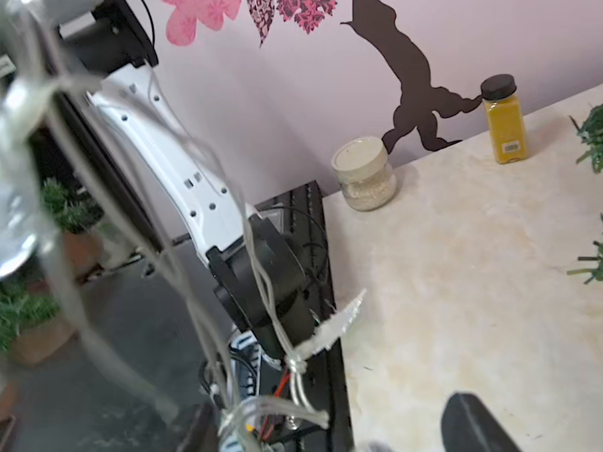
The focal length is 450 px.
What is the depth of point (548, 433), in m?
0.343
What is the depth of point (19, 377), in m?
0.621
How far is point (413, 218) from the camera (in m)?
0.607
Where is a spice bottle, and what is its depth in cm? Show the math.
Location: (503, 112)
Opposite edges: (496, 75), (512, 161)
Span in pixels = √((512 − 496)² + (161 − 75)²) = 87 px
Actual span ≈ 11.2 cm
Distance = focal length × actual span ÷ span in pixels = 450 × 11.2 ÷ 87 = 57.9 cm
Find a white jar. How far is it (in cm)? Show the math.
Location: (366, 176)
Opposite edges: (352, 140), (377, 207)
Span in pixels = √((377 − 352)² + (207 − 140)²) = 72 px
Actual span ≈ 10.0 cm
Distance = focal length × actual span ÷ span in pixels = 450 × 10.0 ÷ 72 = 62.5 cm
